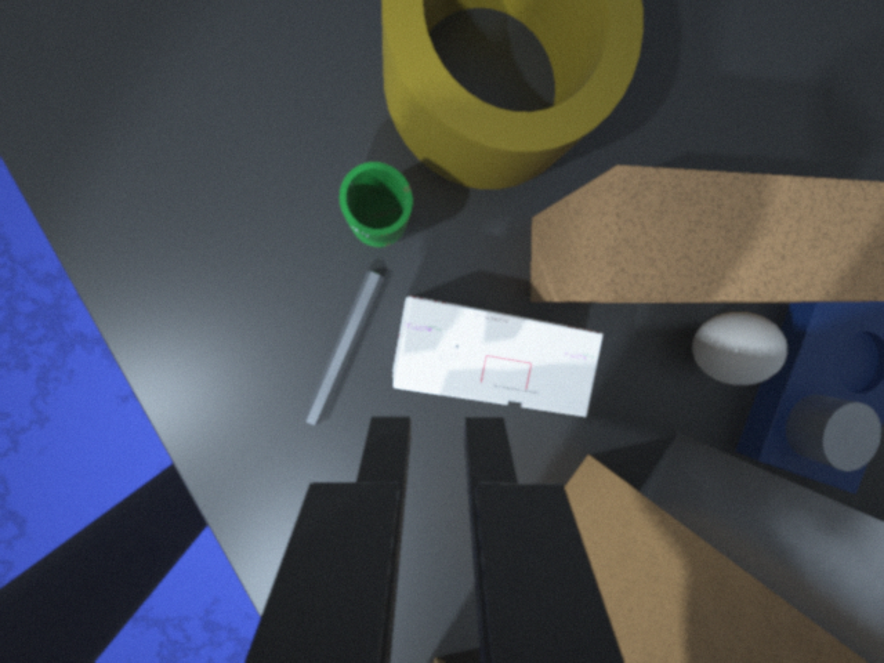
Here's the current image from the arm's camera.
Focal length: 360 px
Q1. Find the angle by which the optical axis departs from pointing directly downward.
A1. 9 deg.

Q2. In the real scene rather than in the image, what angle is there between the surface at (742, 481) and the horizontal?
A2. 90 deg.

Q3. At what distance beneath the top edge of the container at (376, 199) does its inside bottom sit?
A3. 30 mm.

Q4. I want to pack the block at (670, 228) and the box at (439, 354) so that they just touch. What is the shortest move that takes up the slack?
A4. 11 mm.

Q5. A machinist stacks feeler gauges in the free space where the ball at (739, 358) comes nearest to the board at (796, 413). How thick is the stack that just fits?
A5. 27 mm.

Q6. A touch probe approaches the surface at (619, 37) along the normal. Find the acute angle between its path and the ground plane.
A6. 90 deg.

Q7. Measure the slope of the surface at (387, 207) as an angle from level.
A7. 0 deg.

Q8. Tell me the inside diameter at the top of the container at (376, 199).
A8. 25 mm.

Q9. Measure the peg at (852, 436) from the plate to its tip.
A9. 19 mm.

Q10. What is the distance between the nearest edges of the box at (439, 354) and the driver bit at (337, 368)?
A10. 14 mm.

